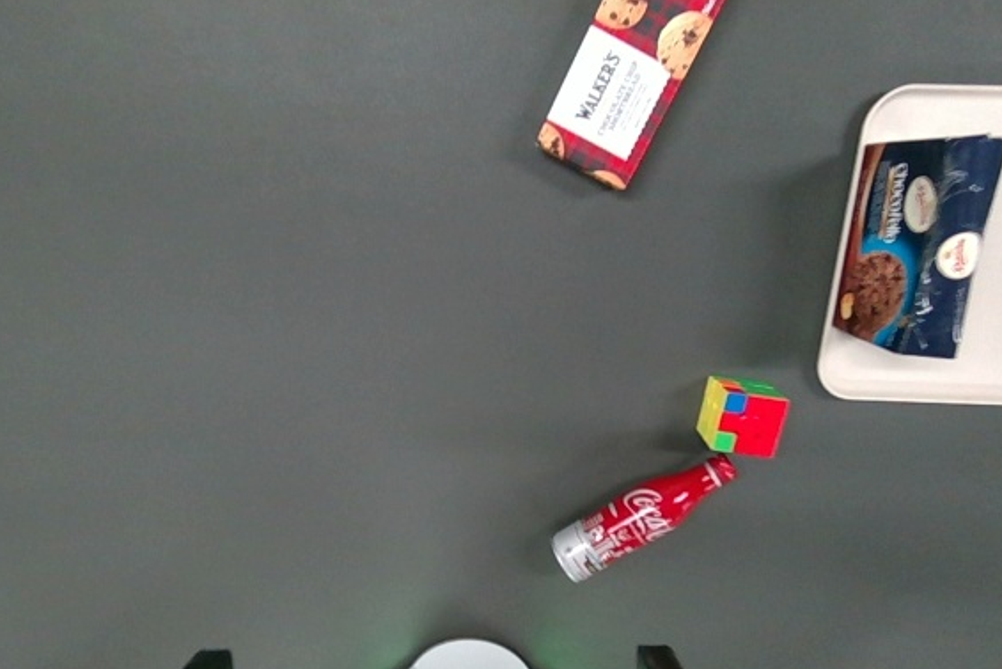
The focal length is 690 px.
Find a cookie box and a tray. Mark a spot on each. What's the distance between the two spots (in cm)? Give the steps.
Cookie box: at (921, 245), depth ~ 49.0 cm
Tray: at (990, 377), depth ~ 61.0 cm
Gap in the image plane ~ 16.3 cm
Depth gap = 61.0 - 49.0 = 12.0 cm
Total distance = sqrt(gap in the image plane**2 + depth gap**2) = sqrt(16.3**2 + 12.0**2) = 20.2 cm
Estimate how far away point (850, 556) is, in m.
0.66
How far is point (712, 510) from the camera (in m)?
0.66
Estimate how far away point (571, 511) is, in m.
0.67
